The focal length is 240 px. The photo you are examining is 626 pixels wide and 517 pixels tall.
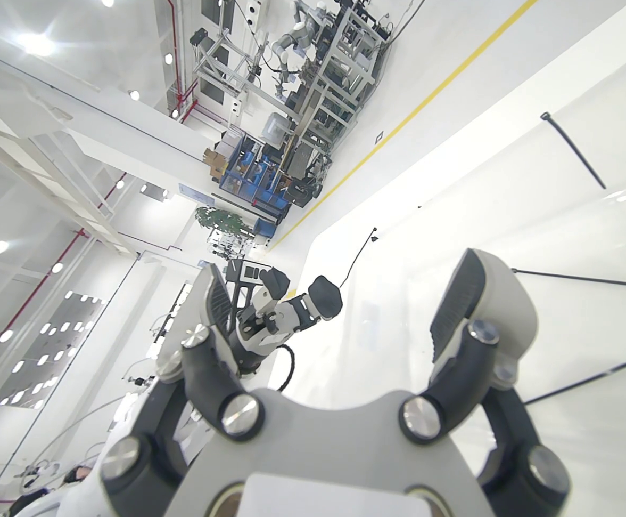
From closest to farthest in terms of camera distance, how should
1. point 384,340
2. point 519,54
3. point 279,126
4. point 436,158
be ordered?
point 384,340, point 436,158, point 519,54, point 279,126

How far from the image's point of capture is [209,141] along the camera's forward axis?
5.451 metres

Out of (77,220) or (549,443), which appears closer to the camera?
(549,443)

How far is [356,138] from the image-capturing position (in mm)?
3174

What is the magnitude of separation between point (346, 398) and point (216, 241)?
7525 millimetres

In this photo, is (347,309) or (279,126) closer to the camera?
(347,309)

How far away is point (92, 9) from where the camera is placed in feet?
14.322

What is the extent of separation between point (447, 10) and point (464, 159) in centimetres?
309.3

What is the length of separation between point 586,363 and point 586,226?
0.368ft

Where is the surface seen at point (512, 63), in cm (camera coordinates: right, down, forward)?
(111.0, -108.3, 117.0)

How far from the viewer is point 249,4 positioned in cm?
598.4

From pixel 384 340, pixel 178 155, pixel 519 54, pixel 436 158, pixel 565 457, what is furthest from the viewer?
pixel 178 155

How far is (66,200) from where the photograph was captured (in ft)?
17.387

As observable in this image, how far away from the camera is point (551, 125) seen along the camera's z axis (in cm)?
23.7

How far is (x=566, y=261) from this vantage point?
7.33 inches

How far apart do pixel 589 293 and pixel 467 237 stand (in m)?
0.132

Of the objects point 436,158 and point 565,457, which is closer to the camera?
point 565,457

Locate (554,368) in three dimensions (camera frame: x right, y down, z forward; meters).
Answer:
(0.188, 0.085, 0.171)

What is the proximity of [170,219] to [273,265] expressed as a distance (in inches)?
160.10

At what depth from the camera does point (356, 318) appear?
44.0 cm

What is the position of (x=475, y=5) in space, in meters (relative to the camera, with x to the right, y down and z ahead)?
(1.308, -2.031, 1.693)

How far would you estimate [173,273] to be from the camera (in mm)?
6850

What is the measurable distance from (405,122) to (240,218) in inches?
210.35
